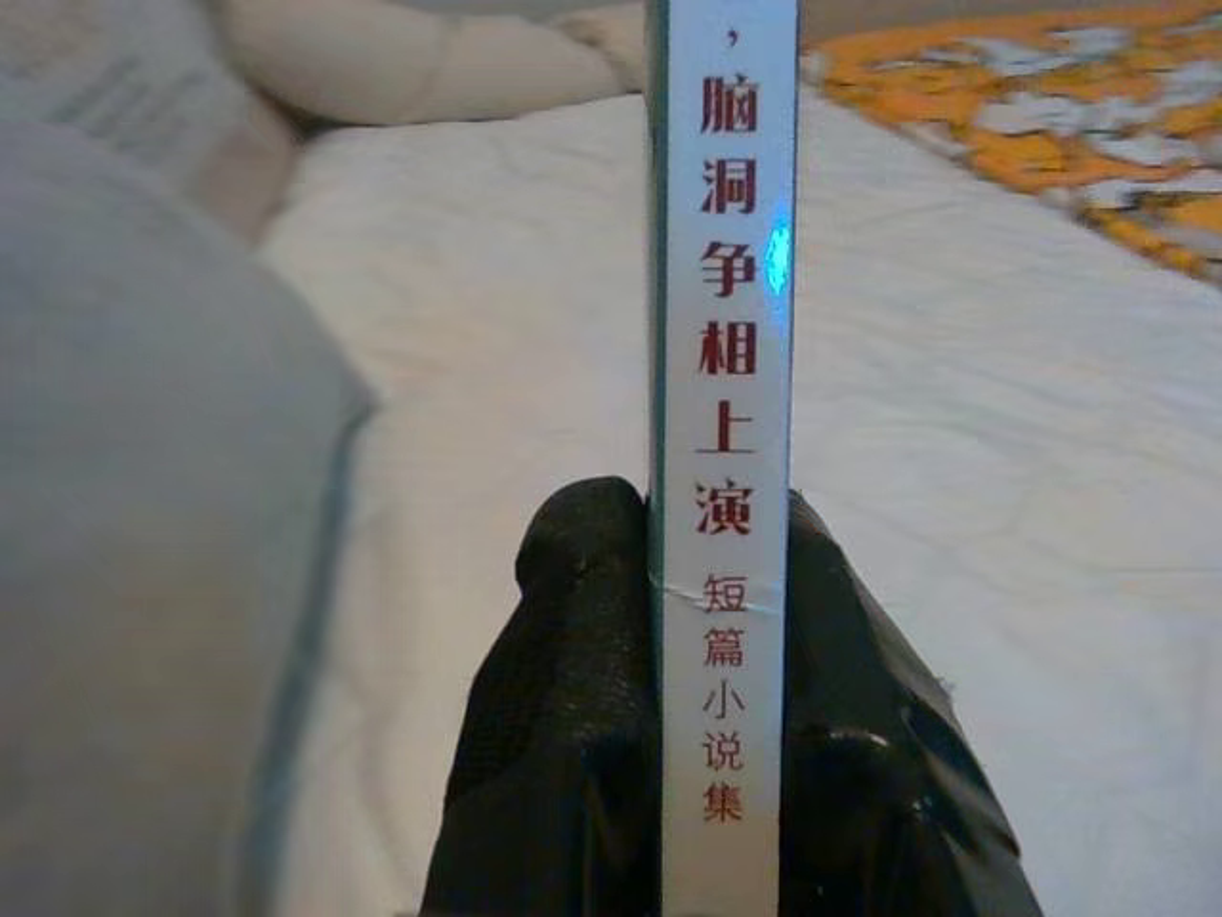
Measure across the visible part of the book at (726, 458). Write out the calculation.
Physical size ≈ 1.1 cm
Edge pixels: (652, 458), (789, 458)
Apparent size = 789 − 652 = 137 px
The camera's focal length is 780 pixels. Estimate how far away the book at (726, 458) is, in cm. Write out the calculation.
Distance = focal length × physical size / apparent size = 780 × 1.1 / 137 = 6.3 cm
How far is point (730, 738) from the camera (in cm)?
6.2
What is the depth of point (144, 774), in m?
0.222
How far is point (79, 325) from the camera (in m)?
0.283
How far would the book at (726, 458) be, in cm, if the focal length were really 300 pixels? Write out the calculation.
Distance = focal length × physical size / apparent size = 300 × 1.1 / 137 = 2.4 cm
